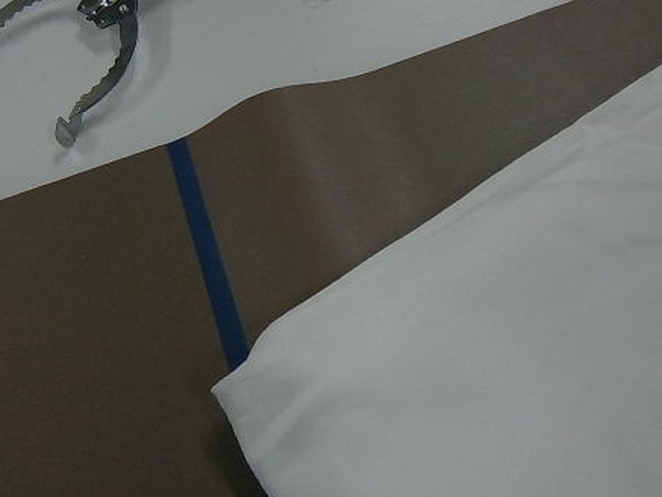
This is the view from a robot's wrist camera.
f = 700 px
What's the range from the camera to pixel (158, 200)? 33.5 centimeters
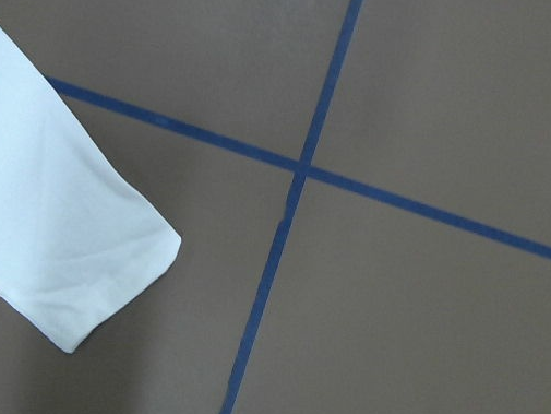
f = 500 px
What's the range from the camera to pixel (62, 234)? 38.8 centimeters
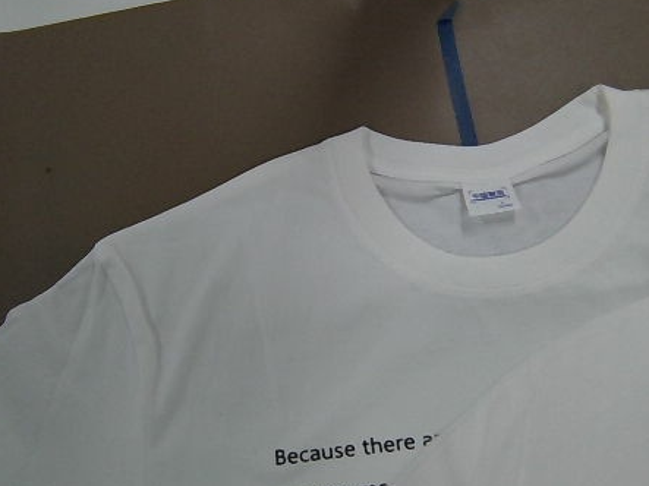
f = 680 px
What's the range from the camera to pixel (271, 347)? 40.1 centimeters
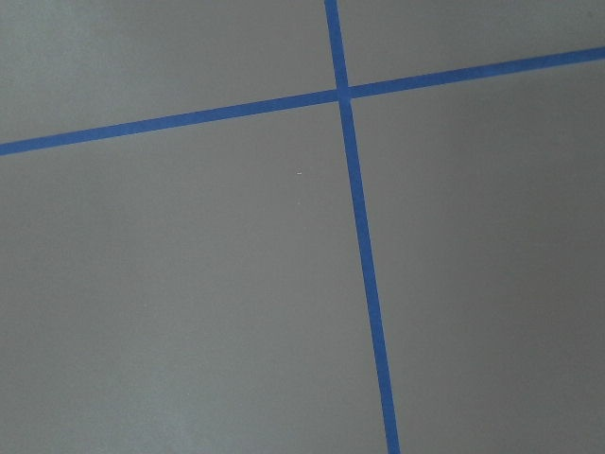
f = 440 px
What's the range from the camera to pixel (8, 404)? 39.1 centimeters
